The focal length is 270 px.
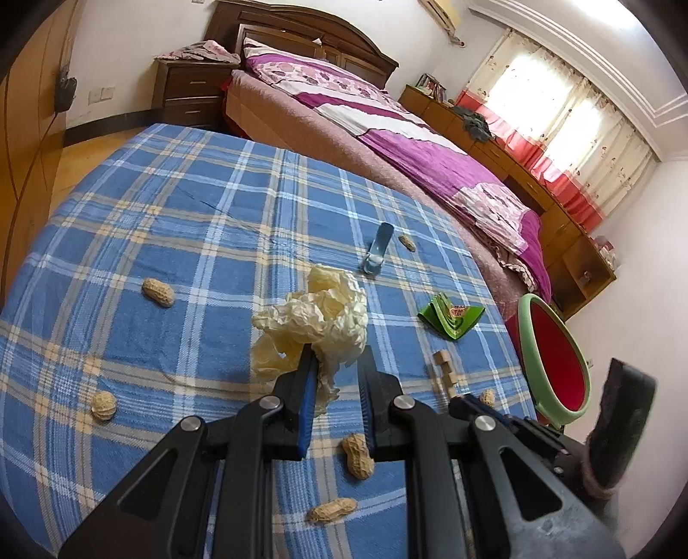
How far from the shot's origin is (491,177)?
161.1 centimetres

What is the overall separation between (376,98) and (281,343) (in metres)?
2.295

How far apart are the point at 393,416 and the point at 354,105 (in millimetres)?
1556

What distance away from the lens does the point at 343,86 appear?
1539 mm

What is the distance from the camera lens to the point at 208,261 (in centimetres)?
19.3

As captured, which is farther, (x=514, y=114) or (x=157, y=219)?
(x=514, y=114)

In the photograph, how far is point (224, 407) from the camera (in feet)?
0.442

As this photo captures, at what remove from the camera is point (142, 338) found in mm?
133

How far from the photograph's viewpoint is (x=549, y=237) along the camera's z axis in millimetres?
2154

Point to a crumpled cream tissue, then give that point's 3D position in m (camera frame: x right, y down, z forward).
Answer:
(318, 314), at (-0.009, 0.012, 0.104)

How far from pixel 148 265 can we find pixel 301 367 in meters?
0.157

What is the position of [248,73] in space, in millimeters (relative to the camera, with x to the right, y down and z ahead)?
(-550, -1259, 1129)

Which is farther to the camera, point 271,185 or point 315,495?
point 271,185

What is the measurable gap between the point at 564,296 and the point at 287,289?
288.4 cm

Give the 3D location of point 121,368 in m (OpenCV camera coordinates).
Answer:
(-0.135, 0.051, 0.114)

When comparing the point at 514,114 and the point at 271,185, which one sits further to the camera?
the point at 514,114

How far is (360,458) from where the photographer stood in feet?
0.451

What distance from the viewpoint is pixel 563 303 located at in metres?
1.949
